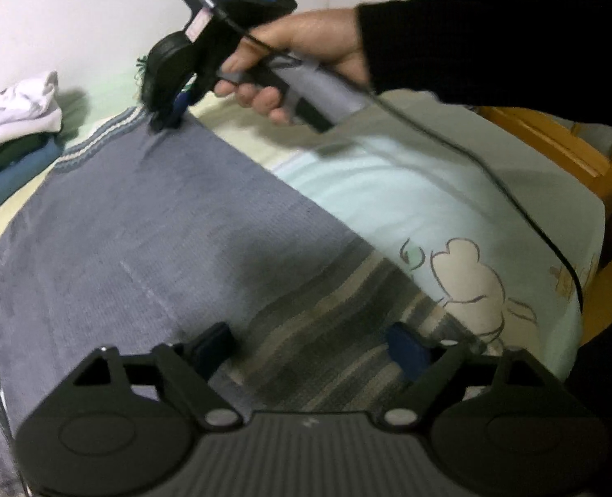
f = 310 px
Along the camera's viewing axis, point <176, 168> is 248 millimeters out.
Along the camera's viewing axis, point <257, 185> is 234 millimeters out.
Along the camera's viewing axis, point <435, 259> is 193 millimeters out.
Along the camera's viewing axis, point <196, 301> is 175 millimeters out.
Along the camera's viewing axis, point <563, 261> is 183 millimeters out.
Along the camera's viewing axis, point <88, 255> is 198 millimeters out.
